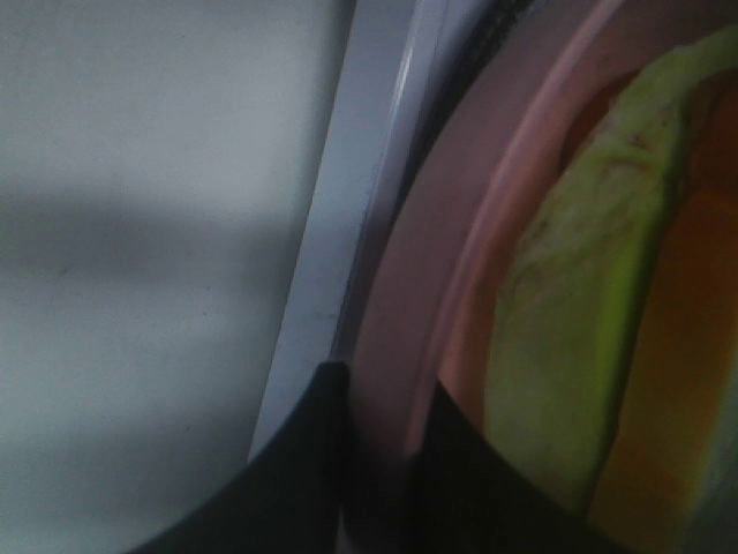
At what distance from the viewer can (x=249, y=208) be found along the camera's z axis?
171 millimetres

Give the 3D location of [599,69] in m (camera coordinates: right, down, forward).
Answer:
(0.051, -0.041, 0.128)

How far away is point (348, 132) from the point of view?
5.68 inches

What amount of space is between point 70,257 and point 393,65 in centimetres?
9.5

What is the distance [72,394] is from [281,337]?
5.8 cm

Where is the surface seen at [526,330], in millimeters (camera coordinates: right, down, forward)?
(36, 17, 131)

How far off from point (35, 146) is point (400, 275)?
4.03 inches

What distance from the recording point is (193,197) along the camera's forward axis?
16.2cm

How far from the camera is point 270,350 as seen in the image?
18.6 cm

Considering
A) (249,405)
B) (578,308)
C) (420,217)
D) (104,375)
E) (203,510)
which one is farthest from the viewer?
(249,405)

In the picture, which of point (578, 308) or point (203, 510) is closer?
point (203, 510)

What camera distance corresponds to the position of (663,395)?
127mm

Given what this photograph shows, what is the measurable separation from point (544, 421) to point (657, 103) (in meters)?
0.07

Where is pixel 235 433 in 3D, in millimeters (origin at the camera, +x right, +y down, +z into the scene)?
(-43, 58, 187)

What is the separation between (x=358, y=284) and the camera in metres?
0.14

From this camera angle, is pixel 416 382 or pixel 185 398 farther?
pixel 185 398

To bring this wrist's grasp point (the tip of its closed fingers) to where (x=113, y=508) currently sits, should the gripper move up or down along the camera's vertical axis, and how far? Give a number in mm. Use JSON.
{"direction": "down", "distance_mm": 44}

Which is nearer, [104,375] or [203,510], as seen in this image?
[203,510]

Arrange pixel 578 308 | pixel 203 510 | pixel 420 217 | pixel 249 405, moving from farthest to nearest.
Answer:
1. pixel 249 405
2. pixel 578 308
3. pixel 420 217
4. pixel 203 510

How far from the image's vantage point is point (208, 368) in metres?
0.18

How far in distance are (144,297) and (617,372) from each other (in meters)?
0.12

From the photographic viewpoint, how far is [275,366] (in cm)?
16.1

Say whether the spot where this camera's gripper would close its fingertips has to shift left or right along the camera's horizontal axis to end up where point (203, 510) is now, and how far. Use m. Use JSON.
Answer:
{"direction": "left", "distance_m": 0.019}

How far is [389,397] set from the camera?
8.8cm

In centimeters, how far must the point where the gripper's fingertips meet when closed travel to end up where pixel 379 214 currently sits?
4.4

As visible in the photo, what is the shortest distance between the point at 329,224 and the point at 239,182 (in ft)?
0.12

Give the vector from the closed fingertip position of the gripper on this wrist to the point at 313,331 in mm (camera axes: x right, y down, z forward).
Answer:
(-15, -11, 29)
